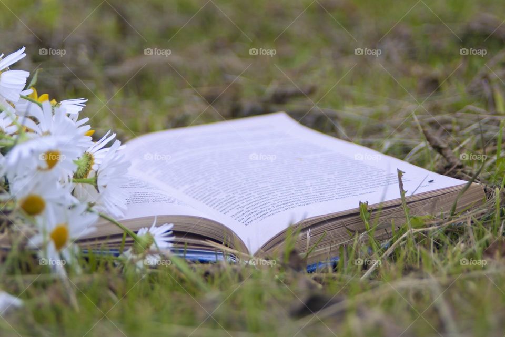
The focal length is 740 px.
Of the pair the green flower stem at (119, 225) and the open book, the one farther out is the open book.
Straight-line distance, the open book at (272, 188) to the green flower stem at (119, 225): 129 millimetres.
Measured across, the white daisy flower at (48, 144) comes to 47 millimetres.
